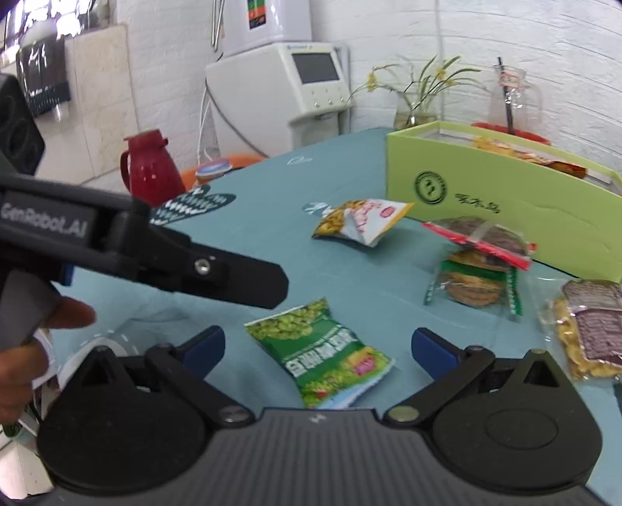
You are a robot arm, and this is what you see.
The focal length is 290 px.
From the camera, how far is the red-and-green biscuit packet located at column 480, row 269?
Answer: 7.7 in
What's the distance to the white appliance located at column 280, row 90 from the camera position?
Answer: 26.2 in
i need the depth for the point at column 264, row 49
Answer: 24.3 in
